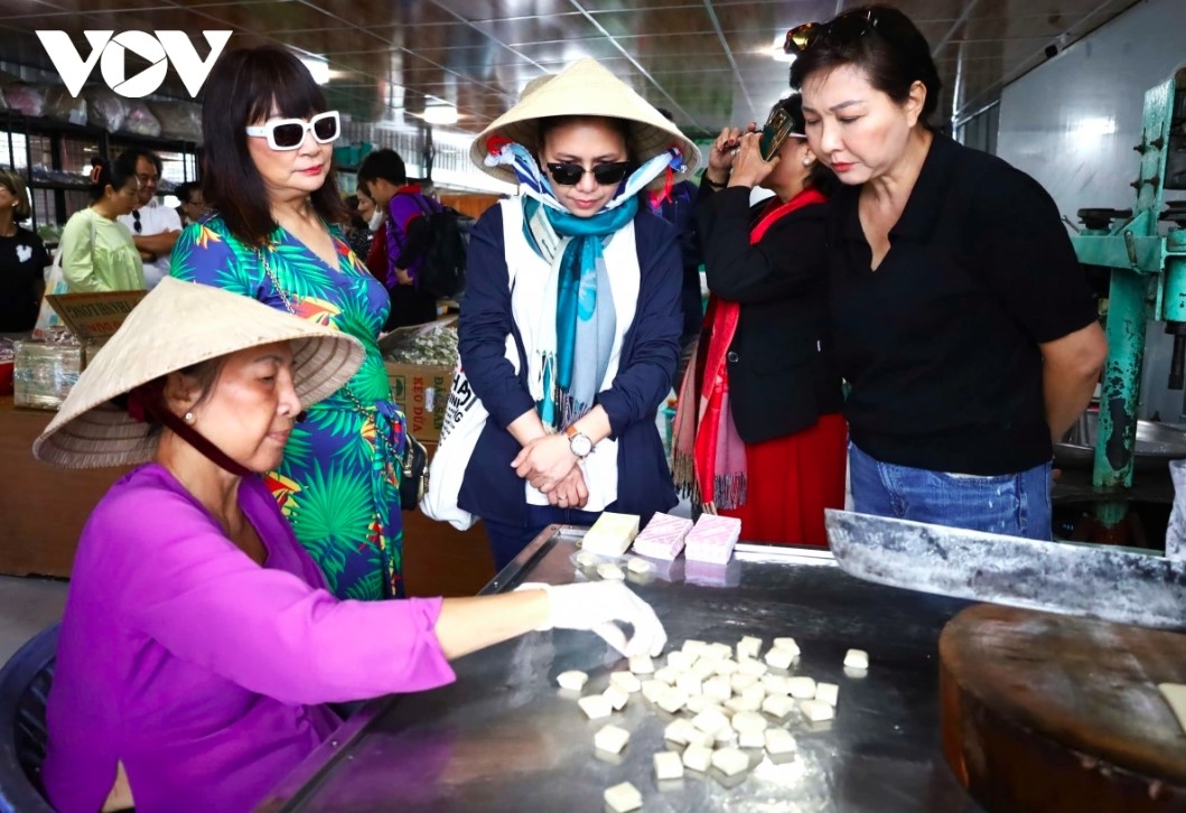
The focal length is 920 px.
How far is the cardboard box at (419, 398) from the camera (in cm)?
342.0
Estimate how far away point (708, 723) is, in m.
1.04
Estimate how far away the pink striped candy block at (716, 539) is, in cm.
151.7
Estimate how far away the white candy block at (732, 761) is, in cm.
97.7
